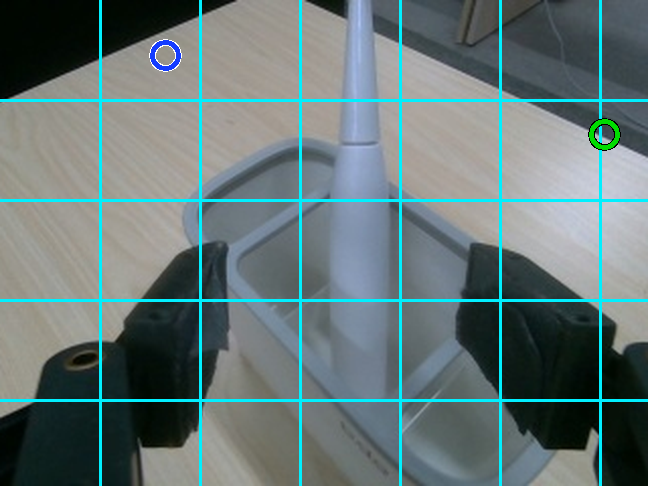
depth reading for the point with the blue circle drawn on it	454 mm
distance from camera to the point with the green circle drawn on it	1198 mm
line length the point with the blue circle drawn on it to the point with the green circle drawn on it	1181 mm
